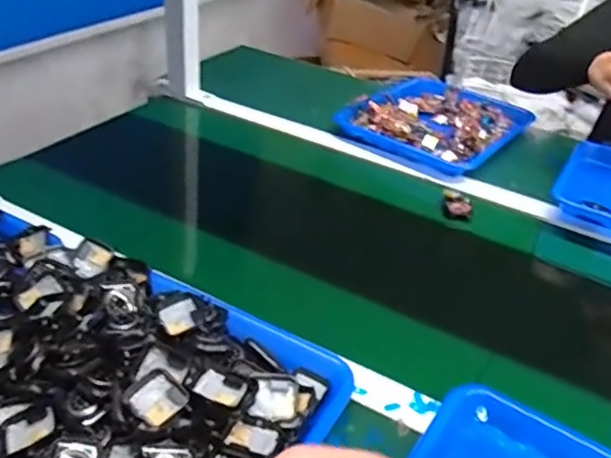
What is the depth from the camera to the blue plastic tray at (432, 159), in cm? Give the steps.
Opposite edges: (333, 121), (534, 115)
True size across the view ≈ 34.6 cm
Size in the image = √((534 − 333)² + (121 − 115)²) = 201 px
Focal length ≈ 610 px
Depth = focal length × true size / size in the image = 610 × 34.6 / 201 = 105.0 cm
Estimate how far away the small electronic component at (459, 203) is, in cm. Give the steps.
Opposite edges: (442, 205), (472, 205)
True size across the view ≈ 4.2 cm
Size in the image = 472 − 442 = 30 px
Depth = focal length × true size / size in the image = 610 × 4.2 / 30 = 85.4 cm
